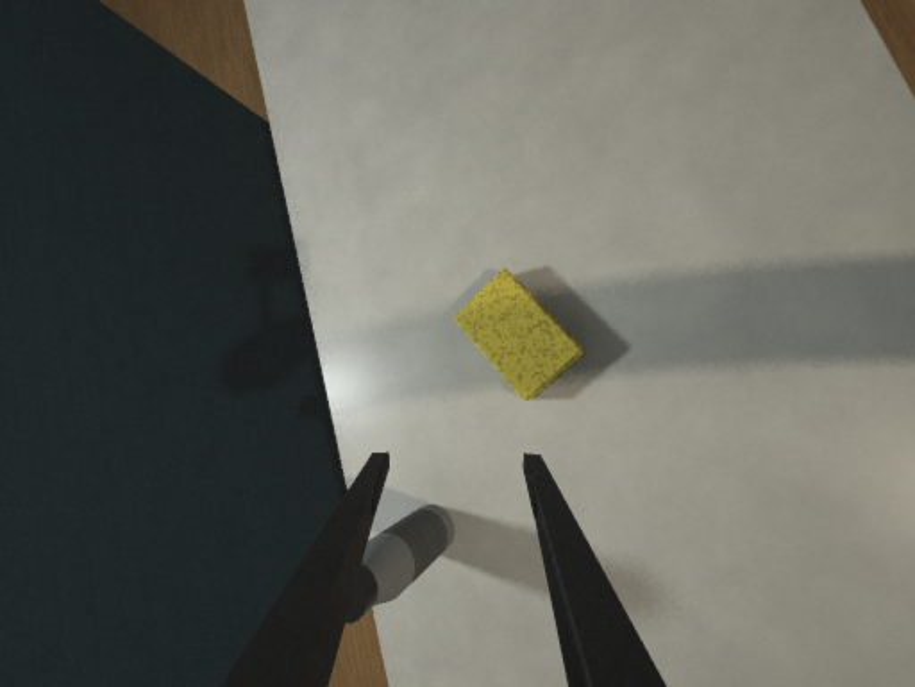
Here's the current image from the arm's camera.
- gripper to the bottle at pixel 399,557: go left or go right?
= left
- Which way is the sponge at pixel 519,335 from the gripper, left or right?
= right
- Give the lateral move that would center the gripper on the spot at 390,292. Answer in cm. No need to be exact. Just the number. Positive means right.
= -7
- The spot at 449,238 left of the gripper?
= yes
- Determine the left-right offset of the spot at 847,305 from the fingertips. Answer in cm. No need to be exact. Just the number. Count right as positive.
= 26
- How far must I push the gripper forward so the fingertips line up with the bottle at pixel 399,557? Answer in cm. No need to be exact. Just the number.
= 7
